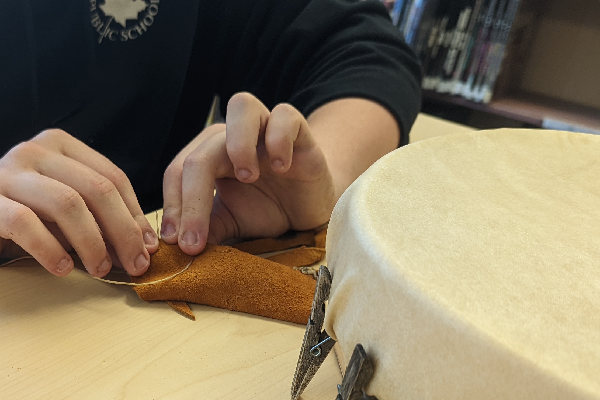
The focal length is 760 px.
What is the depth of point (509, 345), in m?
0.25
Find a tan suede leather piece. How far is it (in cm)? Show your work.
Location: (229, 281)
Edges: (134, 277), (314, 294)
Span in pixels = sqrt((314 - 134)^2 + (294 - 277)^2) = 181 px
Physical span ≈ 10.6 cm
Depth = focal length * physical span / span in pixels = 760 * 10.6 / 181 = 44.5 cm
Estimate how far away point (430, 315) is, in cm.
26.6
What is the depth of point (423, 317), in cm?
26.8
